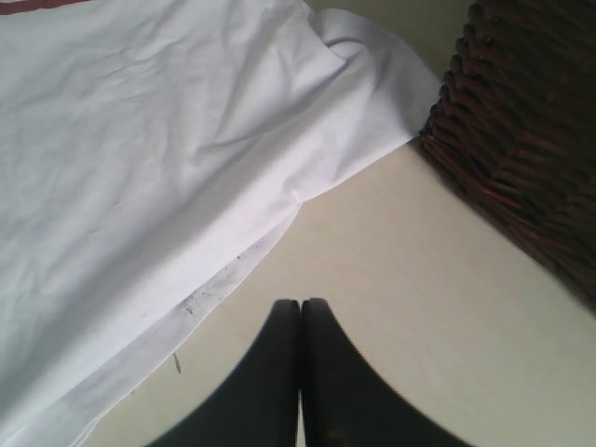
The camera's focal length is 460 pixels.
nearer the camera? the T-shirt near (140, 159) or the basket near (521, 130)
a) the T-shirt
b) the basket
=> b
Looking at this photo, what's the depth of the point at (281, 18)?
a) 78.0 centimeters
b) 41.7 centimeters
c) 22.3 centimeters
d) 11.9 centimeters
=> b
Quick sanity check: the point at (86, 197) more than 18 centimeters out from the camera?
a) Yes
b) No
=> a
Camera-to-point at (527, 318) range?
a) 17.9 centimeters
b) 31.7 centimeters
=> b
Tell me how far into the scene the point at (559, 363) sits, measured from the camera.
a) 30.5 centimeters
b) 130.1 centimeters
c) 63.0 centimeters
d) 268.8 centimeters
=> a
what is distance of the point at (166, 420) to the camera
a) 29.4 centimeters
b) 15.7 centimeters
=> a
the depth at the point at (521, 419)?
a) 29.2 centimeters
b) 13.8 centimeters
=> a
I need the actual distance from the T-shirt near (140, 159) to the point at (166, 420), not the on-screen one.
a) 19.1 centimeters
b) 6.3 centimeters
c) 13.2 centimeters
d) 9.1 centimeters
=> a
